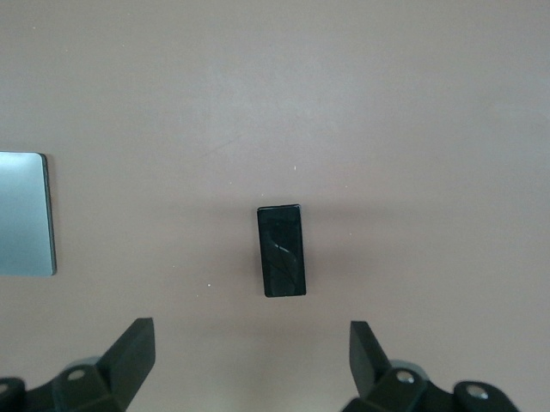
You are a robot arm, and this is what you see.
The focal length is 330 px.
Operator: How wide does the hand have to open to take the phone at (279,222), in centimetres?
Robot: 7.0 cm
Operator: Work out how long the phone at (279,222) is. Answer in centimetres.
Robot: 15.3 cm
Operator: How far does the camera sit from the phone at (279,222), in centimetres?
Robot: 54.4 cm
